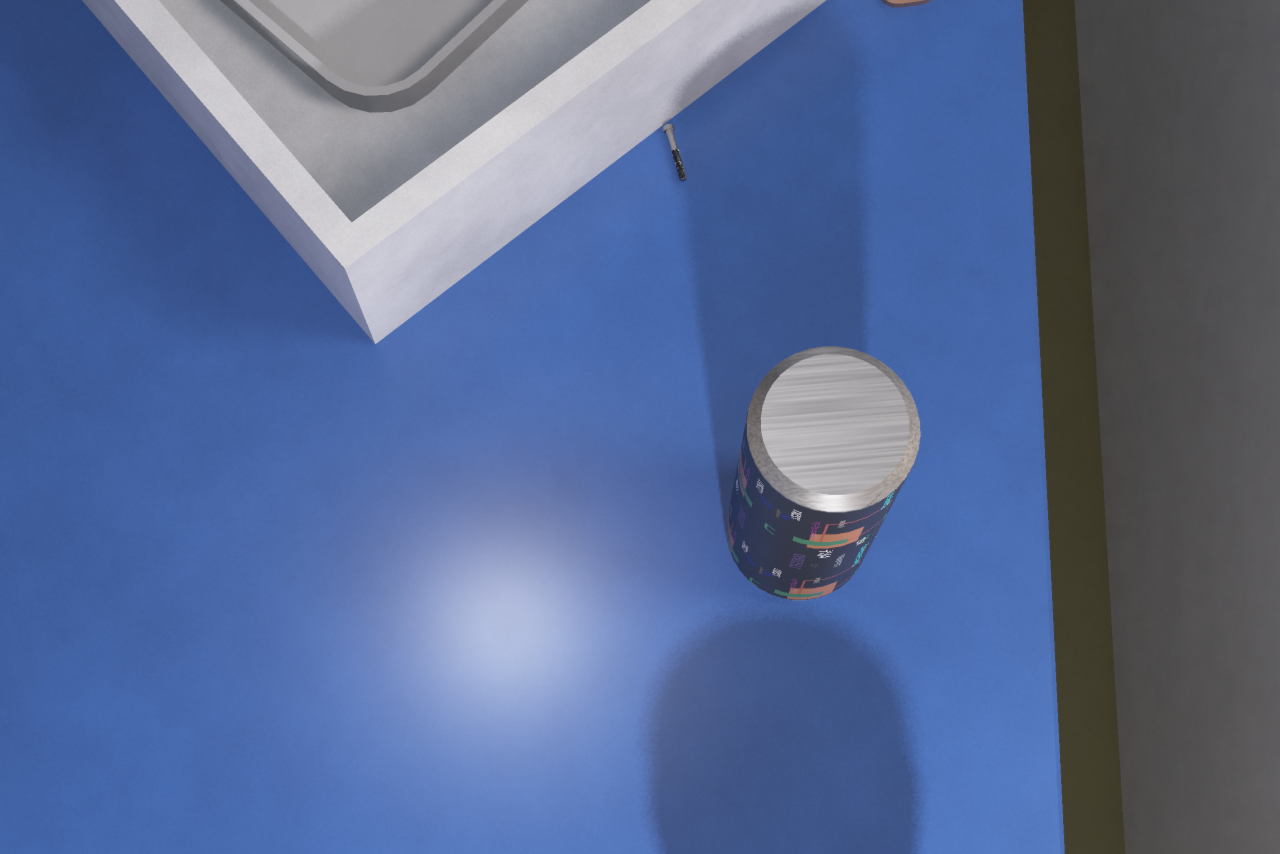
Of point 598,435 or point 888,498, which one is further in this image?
point 598,435

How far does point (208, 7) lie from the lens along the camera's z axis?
0.72 m

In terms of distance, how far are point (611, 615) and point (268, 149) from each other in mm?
209

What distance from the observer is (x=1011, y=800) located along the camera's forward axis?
2.064 ft

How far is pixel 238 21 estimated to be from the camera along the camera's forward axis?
721 mm

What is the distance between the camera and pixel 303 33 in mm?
716

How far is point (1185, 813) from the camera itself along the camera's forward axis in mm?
1249

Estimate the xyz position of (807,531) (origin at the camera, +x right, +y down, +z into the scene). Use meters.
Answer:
(0.053, 0.033, 0.552)

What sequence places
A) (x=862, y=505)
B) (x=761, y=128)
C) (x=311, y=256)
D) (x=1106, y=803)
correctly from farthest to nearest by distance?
1. (x=1106, y=803)
2. (x=761, y=128)
3. (x=311, y=256)
4. (x=862, y=505)

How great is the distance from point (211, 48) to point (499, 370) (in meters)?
0.18

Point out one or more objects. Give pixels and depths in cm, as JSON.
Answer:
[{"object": "can", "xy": [819, 470], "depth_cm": 52.7}]

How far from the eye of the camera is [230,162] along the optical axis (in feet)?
2.22

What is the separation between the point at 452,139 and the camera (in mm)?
705

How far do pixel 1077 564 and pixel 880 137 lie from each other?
843 mm

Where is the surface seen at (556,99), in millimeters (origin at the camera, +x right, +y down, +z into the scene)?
(-30, -118, 630)

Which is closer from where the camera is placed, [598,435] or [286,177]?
[286,177]

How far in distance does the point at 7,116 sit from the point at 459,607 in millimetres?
277

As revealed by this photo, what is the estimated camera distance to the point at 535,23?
0.72m
